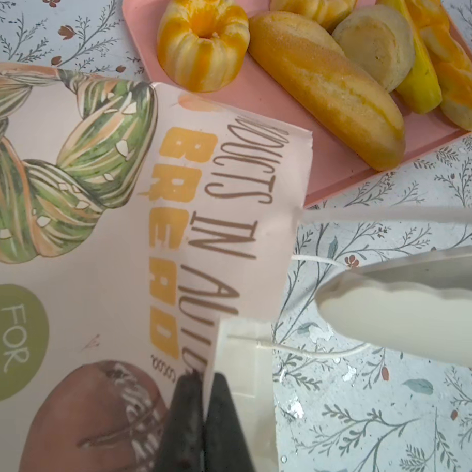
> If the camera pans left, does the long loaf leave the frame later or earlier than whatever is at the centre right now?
earlier
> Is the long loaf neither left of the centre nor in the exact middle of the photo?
yes
